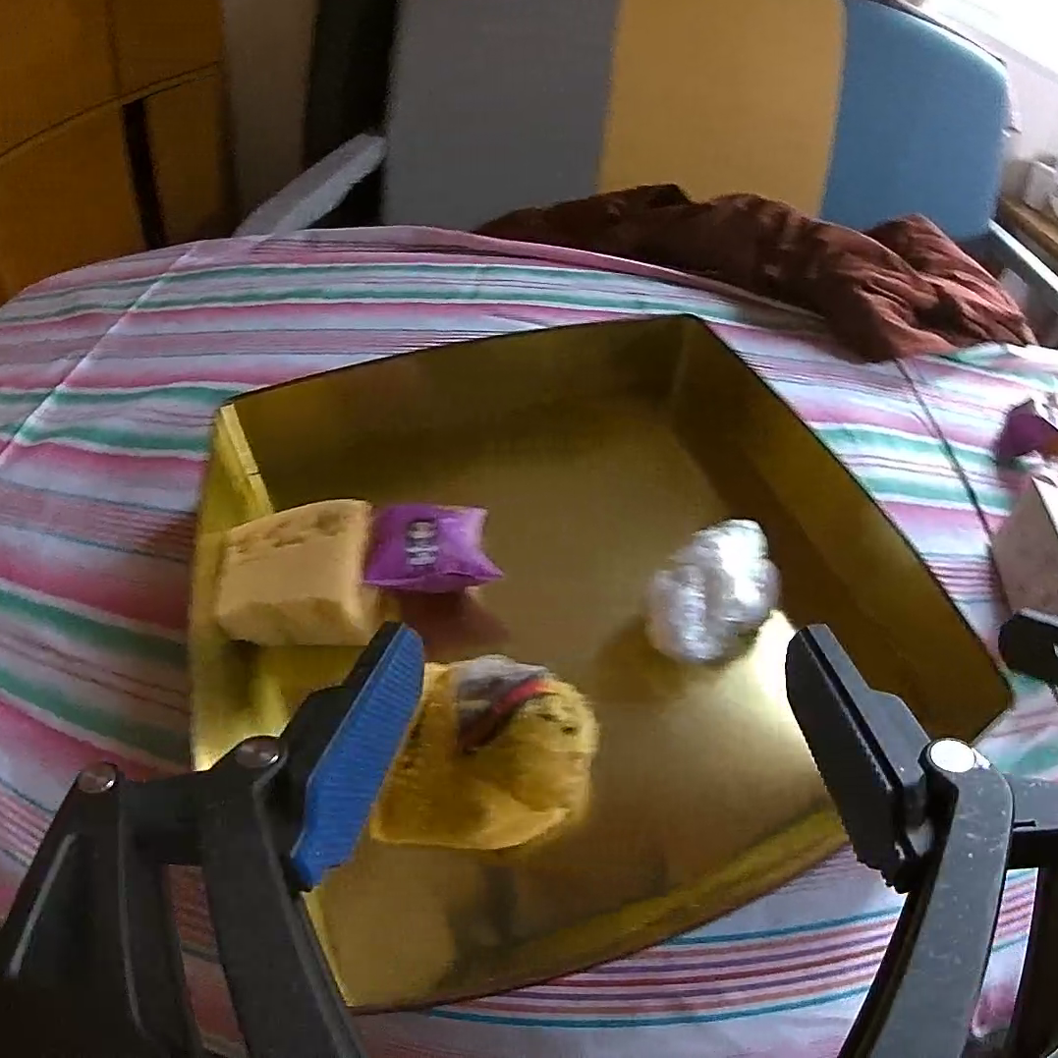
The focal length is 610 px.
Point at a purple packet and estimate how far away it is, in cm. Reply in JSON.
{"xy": [429, 548], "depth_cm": 23.6}
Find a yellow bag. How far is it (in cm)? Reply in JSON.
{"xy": [498, 754], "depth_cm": 15.8}
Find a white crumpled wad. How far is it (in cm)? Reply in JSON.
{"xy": [714, 587], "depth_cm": 23.7}
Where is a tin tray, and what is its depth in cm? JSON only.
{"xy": [528, 391], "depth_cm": 34.1}
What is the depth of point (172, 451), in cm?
30.2
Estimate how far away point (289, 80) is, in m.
0.996
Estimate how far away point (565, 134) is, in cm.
87.0
